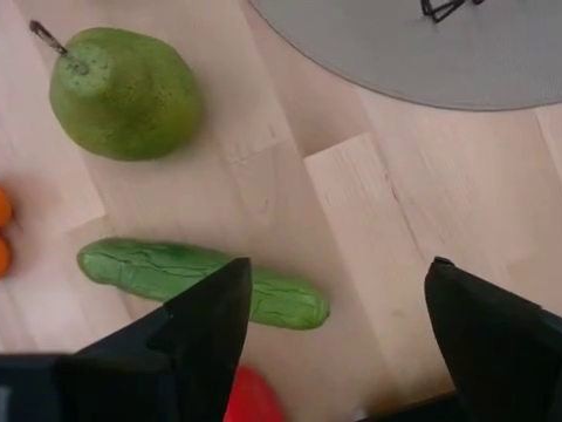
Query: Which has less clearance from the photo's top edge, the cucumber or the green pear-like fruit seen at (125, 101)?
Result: the green pear-like fruit
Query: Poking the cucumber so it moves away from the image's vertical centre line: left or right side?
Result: right
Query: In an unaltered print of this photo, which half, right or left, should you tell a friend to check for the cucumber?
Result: left
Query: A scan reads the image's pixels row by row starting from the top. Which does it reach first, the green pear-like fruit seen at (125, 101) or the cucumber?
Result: the green pear-like fruit
